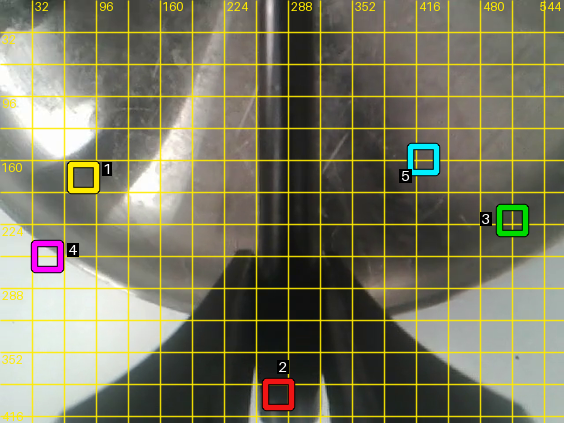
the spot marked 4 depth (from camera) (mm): 171
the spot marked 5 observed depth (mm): 136
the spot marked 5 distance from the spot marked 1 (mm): 118
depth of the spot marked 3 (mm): 134
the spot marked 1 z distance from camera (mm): 159
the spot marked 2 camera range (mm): 116
